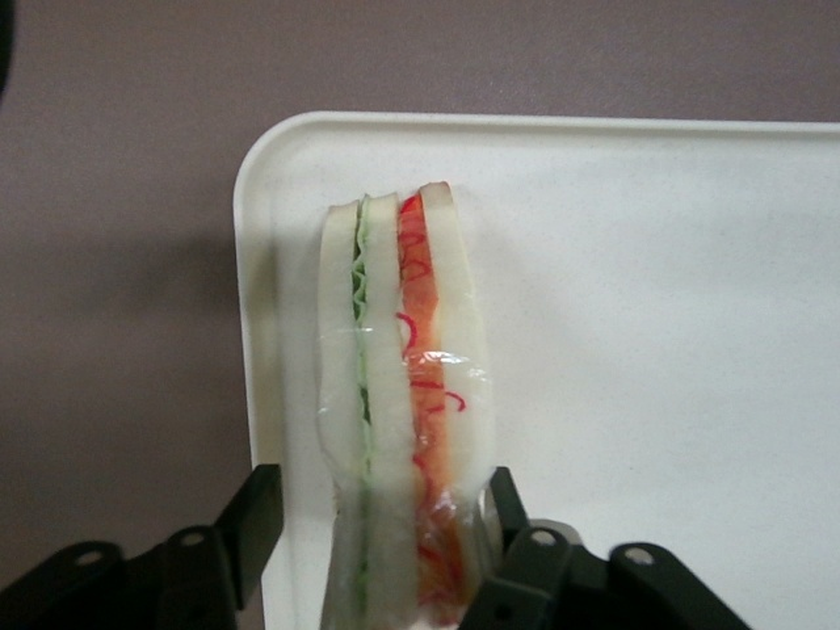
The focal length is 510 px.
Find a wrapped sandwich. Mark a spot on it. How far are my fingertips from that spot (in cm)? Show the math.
Where the fingertips would meet: at (385, 485), depth ~ 16.3 cm
Wrapped sandwich: at (399, 421), depth ~ 13.6 cm
Forward = object depth - fingertip depth = 13.6 - 16.3 = -2.7 cm
Right of the fingertips ~ 0.6 cm
Down from the fingertips ~ -2.6 cm
Straight-line distance = sqrt(forward**2 + right**2 + down**2) = sqrt((-2.7)**2 + 0.6**2 + (-2.6)**2) = 3.8 cm
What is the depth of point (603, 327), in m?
0.21
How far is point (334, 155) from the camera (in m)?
0.19
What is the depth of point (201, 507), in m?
0.23
